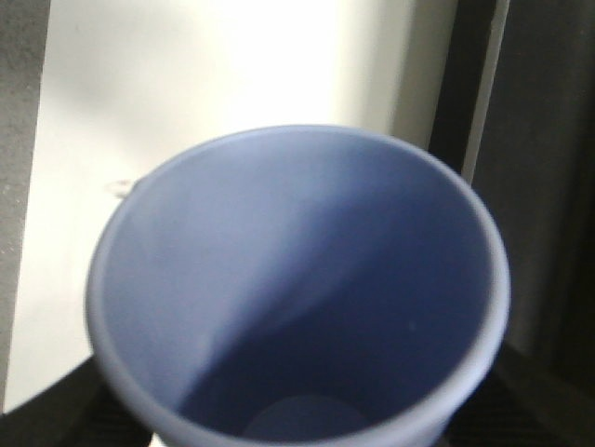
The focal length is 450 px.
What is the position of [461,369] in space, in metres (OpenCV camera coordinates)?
(0.024, 0.023, 0.068)

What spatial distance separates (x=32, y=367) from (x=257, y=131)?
0.377m

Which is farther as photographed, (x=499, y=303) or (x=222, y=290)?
(x=222, y=290)

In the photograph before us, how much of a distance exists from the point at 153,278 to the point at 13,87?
0.314 metres

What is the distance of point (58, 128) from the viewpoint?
0.373 metres

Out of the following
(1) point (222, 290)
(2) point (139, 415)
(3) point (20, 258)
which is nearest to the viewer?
(2) point (139, 415)

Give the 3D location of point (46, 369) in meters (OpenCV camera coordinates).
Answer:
(-0.221, 0.134, 0.398)

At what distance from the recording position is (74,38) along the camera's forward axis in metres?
0.363

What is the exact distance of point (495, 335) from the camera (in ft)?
0.246

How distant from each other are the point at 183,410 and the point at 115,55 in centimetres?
32.0

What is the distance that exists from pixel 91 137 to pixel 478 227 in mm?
346

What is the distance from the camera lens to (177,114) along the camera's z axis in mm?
349

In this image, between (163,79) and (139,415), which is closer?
(139,415)

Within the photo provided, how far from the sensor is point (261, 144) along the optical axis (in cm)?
14.0

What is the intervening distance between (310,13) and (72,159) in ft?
0.725

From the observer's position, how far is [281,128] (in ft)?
0.461

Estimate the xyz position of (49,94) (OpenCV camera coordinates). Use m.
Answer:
(-0.203, -0.096, 0.371)

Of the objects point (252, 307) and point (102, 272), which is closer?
point (102, 272)

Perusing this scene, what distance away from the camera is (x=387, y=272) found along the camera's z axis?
138mm

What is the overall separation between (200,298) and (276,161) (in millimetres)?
48

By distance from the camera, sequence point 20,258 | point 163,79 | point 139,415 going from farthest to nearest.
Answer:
point 20,258 > point 163,79 > point 139,415

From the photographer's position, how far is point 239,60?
0.333 metres

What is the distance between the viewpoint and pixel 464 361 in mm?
70
